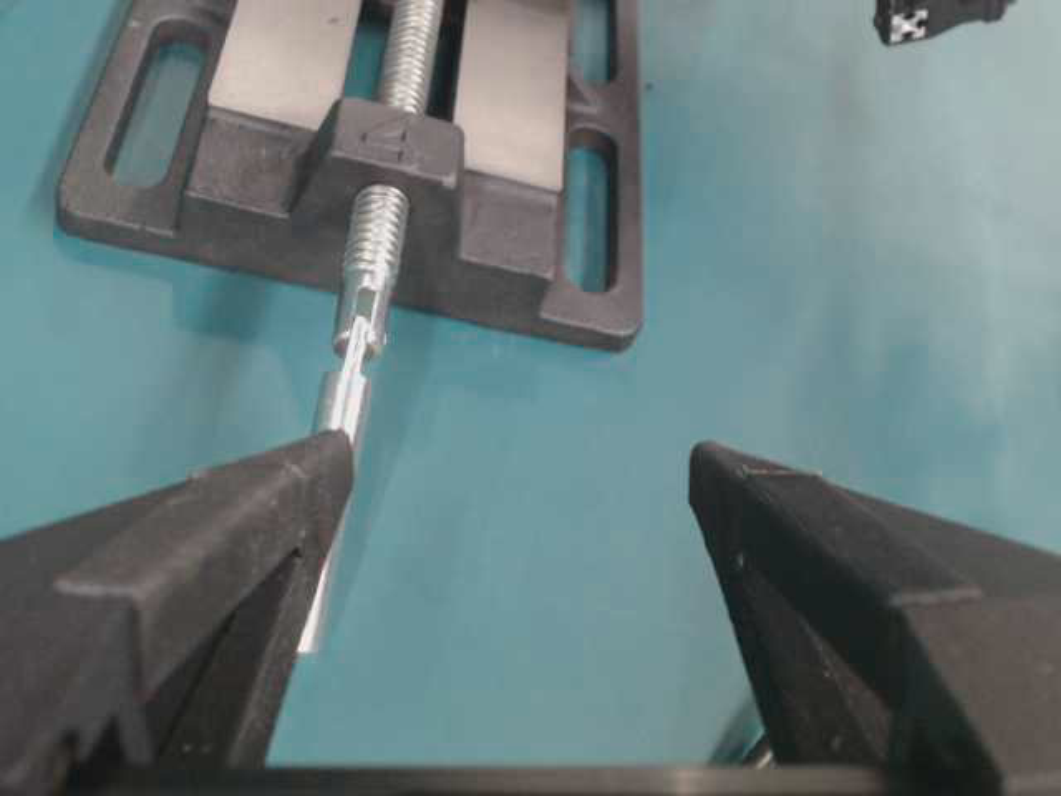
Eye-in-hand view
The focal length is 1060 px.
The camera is 234 millimetres above the tabletop.
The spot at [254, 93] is 27 millimetres above the tabletop.
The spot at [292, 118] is 27 millimetres above the tabletop.
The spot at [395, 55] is 40 millimetres above the tabletop.
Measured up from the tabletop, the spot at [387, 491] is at 0 millimetres.
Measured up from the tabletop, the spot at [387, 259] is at 44 millimetres.
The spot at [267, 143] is 26 millimetres above the tabletop.
